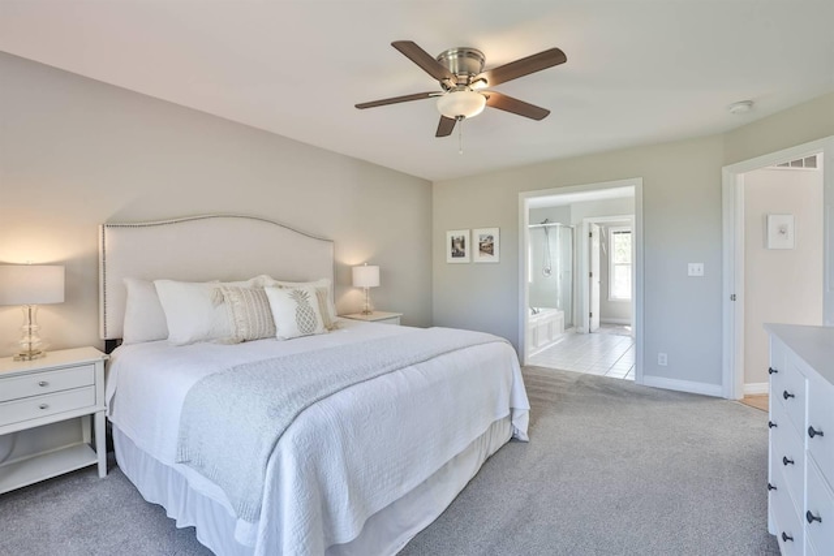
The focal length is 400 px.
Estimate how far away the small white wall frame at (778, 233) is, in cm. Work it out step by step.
Edge pixels: (780, 214), (780, 249)
Physical size ≈ 31.9 cm
Size in pixels = 249 - 214 = 35 px
Depth = focal length × physical size / size in pixels = 400 × 31.9 / 35 = 364.6 cm
